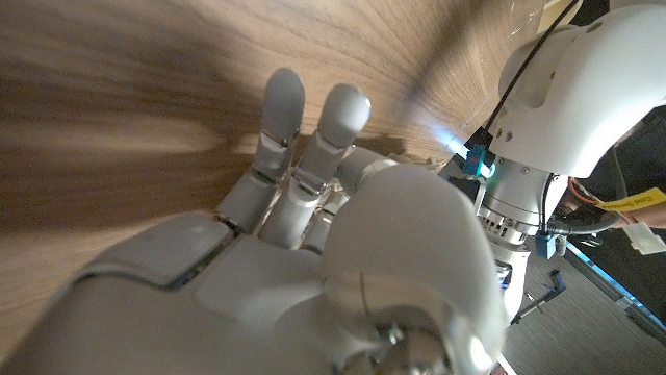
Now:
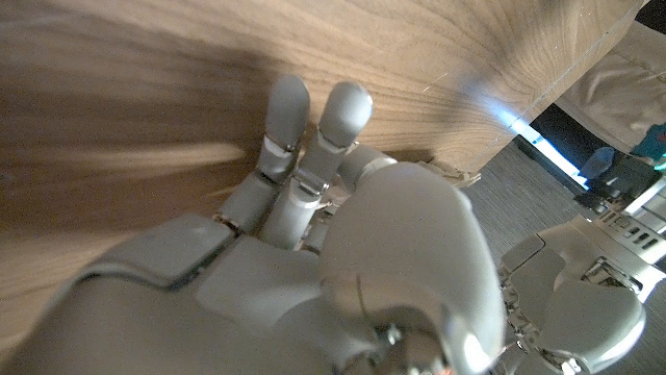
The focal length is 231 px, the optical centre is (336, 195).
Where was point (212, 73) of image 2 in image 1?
[97, 103]
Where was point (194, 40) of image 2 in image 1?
[66, 69]
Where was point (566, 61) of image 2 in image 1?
[479, 96]
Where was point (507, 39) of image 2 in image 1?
[422, 77]
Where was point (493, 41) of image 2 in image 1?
[410, 78]
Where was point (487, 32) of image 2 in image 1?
[403, 72]
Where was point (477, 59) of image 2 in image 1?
[398, 93]
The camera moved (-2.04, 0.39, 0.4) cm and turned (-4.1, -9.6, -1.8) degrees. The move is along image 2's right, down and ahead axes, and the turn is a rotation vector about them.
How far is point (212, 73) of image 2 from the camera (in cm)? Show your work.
In image 1: (97, 103)
Lens distortion: small, but non-square pixels can throw off triangulation
Depth ≈ 8.2 cm
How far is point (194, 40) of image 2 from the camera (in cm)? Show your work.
In image 1: (66, 69)
Lens distortion: small, but non-square pixels can throw off triangulation
Depth ≈ 7.2 cm
